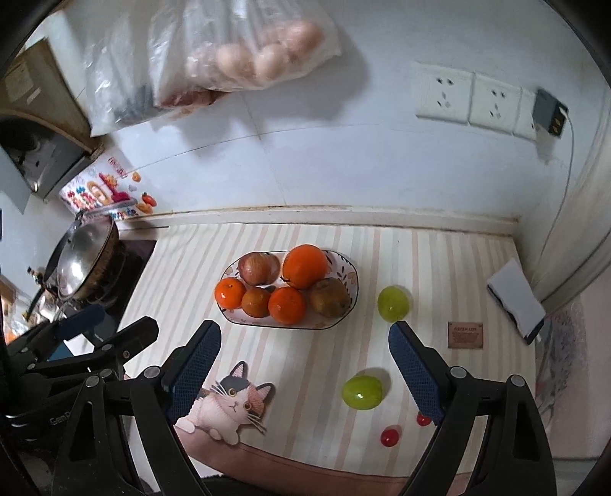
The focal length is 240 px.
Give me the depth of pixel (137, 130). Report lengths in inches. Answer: Pixel (137, 130) appears at a camera distance of 14.6 in.
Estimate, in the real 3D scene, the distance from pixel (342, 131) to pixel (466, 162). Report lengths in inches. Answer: The segment joining pixel (342, 131) and pixel (466, 162) has a length of 8.8 in.
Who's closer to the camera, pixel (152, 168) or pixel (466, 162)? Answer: In the comparison between pixel (152, 168) and pixel (466, 162), the closer to the camera is pixel (466, 162).
